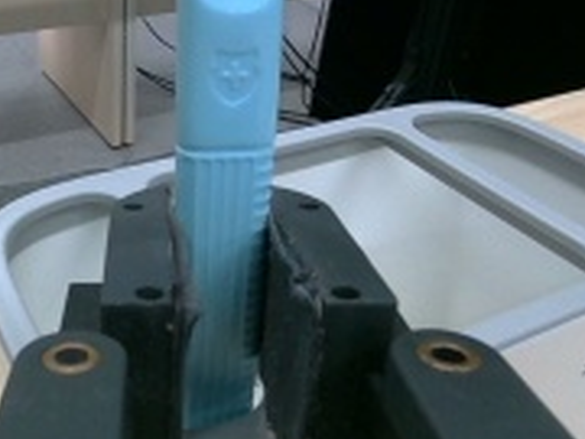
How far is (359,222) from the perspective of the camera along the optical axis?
0.201 m

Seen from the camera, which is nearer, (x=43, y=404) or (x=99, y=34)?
(x=43, y=404)

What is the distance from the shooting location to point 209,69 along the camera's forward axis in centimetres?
8.5

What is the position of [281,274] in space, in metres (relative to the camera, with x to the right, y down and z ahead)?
(-0.002, 0.007, 0.089)

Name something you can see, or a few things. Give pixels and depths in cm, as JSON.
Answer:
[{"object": "light blue toothbrush", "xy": [225, 112], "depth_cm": 8.7}, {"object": "cup", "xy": [511, 245], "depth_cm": 16.7}]

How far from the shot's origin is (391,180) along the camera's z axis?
193 millimetres

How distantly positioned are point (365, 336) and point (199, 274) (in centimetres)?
2.5

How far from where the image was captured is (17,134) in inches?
70.04

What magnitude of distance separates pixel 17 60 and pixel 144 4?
0.811m

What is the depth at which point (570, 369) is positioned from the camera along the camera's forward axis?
14.8 centimetres

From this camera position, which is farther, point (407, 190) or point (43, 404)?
point (407, 190)

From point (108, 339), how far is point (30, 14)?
5.138ft

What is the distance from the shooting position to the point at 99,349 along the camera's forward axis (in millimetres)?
70

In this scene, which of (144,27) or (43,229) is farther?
(144,27)

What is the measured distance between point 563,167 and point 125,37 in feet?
5.041

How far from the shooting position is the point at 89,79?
1792 millimetres

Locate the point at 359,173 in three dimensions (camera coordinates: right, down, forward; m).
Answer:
(0.017, -0.012, 0.195)

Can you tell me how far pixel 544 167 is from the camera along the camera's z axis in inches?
7.69
